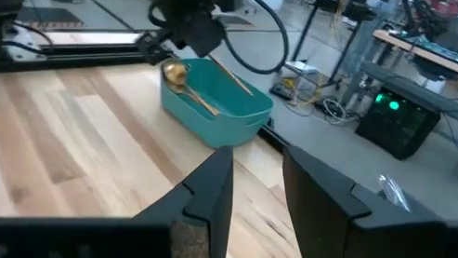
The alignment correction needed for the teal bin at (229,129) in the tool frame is 1.5 cm left and 15.1 cm down.
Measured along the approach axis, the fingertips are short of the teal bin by 34.7 cm.
